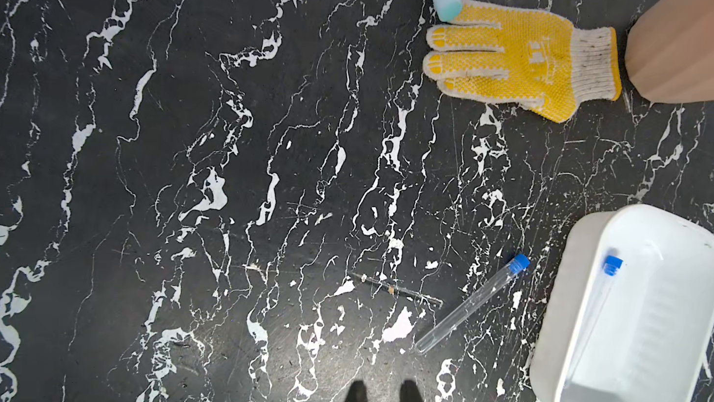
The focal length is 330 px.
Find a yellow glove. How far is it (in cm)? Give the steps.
Pixel: (510, 54)
Edges: (514, 102), (536, 9)
Apparent span = √((536 − 514)² + (102 − 9)²) = 96 px
True span ≈ 10.4 cm
Depth = focal length × true span / apparent span = 330 × 10.4 / 96 = 35.8 cm
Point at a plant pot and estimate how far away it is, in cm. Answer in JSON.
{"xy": [689, 62], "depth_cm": 32.1}
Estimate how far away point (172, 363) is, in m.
0.326
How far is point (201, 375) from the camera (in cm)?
33.1
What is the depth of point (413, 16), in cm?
35.2
